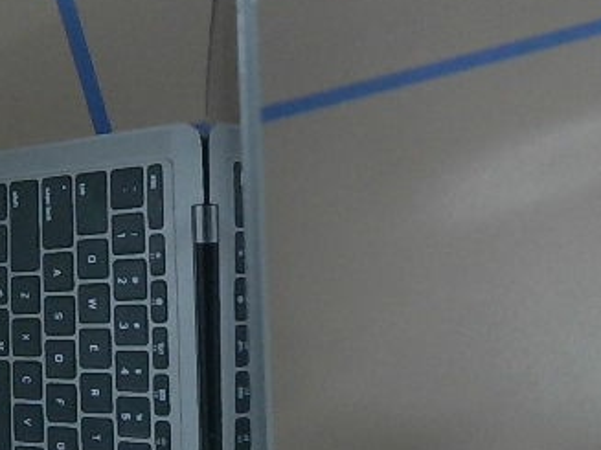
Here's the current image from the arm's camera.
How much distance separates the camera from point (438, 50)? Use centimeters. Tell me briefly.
The distance from the camera to point (438, 50) is 55.8 cm.

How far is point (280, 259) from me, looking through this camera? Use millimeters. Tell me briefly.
The z-distance from the camera to point (280, 259) is 535 mm.

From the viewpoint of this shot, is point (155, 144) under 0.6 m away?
yes

